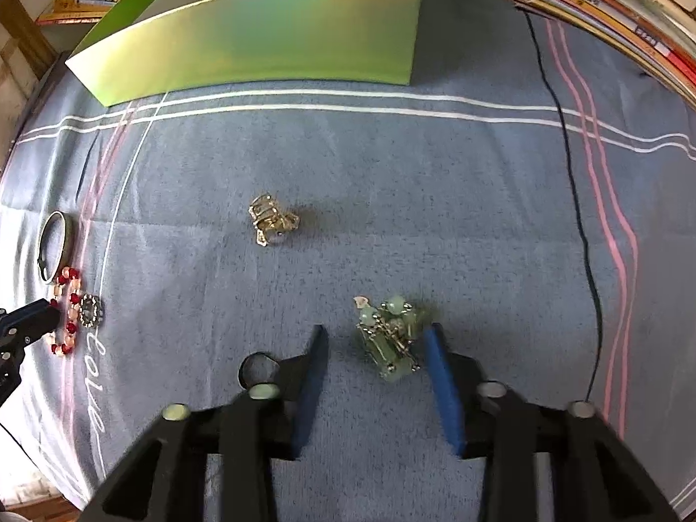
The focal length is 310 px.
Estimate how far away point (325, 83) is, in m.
0.17
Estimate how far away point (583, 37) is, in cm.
18.4
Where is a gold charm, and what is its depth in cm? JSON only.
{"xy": [271, 220], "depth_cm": 13.5}
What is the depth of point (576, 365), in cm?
12.8
